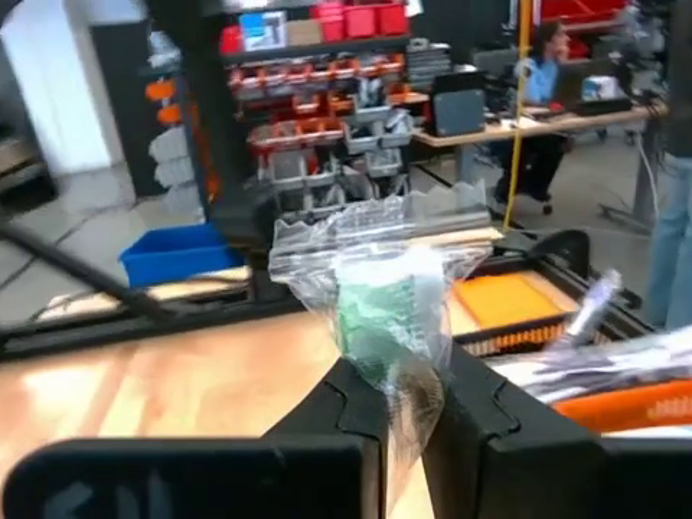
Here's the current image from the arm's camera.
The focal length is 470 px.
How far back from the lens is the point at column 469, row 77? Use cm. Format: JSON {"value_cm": 201.1}
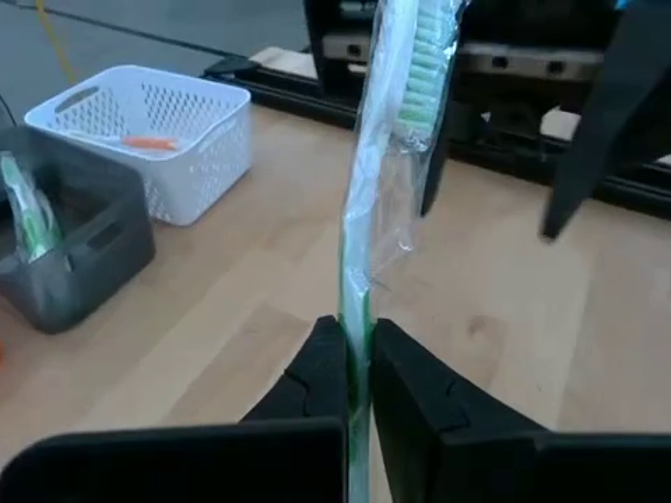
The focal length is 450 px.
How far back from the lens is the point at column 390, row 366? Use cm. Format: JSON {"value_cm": 8.1}
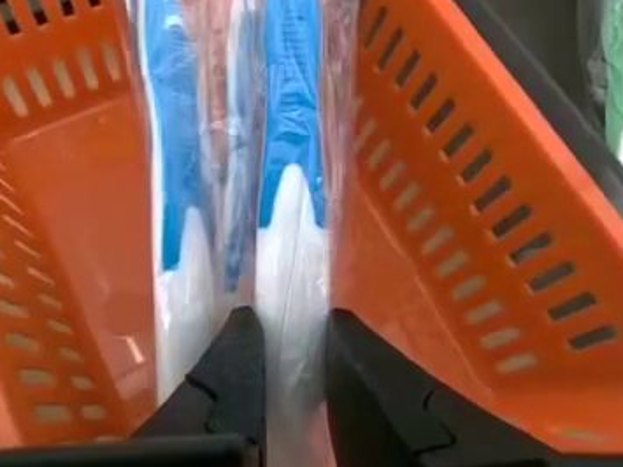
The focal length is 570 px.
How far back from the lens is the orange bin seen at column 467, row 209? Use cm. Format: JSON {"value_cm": 13.7}
